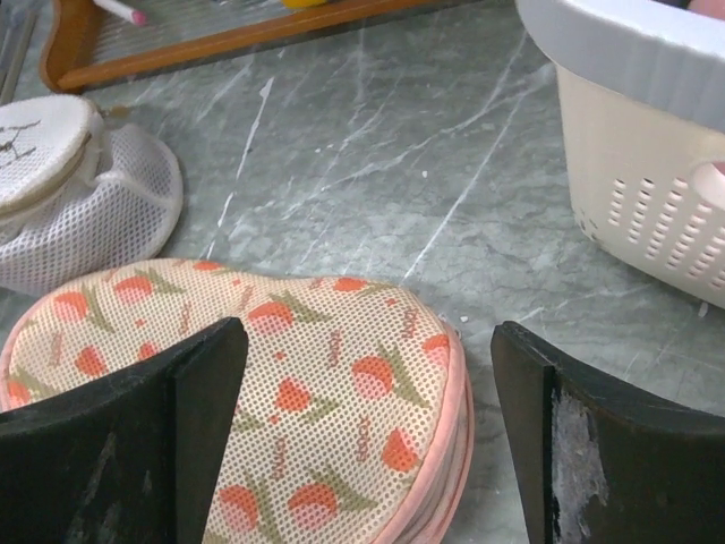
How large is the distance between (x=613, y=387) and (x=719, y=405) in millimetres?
204

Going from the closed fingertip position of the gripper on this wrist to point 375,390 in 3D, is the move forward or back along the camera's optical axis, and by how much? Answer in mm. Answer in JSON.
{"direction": "forward", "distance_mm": 107}

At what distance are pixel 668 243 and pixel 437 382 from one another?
0.123m

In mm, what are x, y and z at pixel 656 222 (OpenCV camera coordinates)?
(124, -21, 200)

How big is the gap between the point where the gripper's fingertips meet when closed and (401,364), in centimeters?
11.1

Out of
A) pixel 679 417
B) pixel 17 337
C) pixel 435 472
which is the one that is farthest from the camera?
pixel 17 337

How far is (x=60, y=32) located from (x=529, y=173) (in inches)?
19.95

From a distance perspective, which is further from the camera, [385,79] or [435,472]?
[385,79]

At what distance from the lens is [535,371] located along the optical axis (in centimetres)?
10.3

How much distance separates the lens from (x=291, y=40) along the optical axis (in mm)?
438

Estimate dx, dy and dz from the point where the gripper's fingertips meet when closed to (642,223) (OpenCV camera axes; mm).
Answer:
(121, -39, 59)

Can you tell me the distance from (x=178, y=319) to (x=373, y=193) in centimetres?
16.0

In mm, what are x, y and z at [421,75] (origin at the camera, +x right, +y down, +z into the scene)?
(46, -150, 372)

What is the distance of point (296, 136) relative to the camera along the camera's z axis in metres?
0.400

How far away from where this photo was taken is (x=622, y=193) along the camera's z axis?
196 mm

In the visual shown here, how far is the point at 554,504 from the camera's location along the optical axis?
94 millimetres

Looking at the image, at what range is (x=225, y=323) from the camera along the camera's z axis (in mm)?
139

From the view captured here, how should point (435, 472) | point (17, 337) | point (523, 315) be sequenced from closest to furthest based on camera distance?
point (435, 472)
point (523, 315)
point (17, 337)

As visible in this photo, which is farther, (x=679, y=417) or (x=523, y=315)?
(x=523, y=315)

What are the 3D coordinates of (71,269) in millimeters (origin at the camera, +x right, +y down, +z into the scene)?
(-214, -2, 372)

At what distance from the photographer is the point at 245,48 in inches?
18.04

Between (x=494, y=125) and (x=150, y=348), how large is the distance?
11.01 inches

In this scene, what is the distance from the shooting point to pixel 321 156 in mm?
384

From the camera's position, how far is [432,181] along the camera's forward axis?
339mm

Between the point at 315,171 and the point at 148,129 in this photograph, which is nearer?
the point at 315,171

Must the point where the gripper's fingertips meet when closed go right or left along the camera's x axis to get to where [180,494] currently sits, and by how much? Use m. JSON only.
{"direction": "left", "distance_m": 0.040}

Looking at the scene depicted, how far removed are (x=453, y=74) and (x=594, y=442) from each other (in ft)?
1.105
